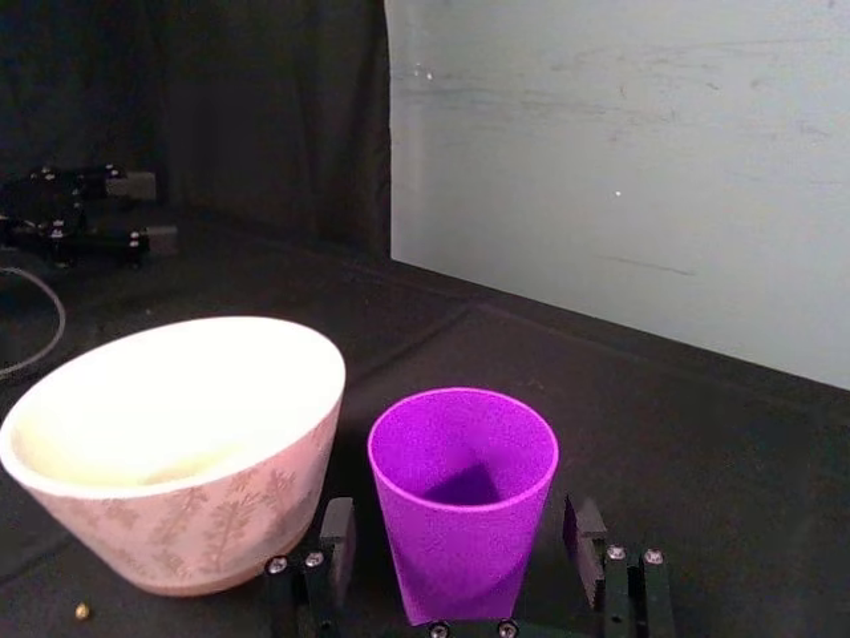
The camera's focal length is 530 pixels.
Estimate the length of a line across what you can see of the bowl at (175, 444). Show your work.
Physical span ≈ 12.7 cm
Edge pixels: (85, 544), (303, 326)
Span in the image = √((303 − 85)² + (544 − 326)²) = 308 px
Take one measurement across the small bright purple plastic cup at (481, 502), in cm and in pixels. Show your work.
Physical span ≈ 5.2 cm
Edge pixels: (381, 510), (546, 498)
Span in the image = √((546 − 381)² + (510 − 498)²) = 165 px
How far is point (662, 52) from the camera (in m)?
0.602
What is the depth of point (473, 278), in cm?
89.6
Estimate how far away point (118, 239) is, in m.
0.334
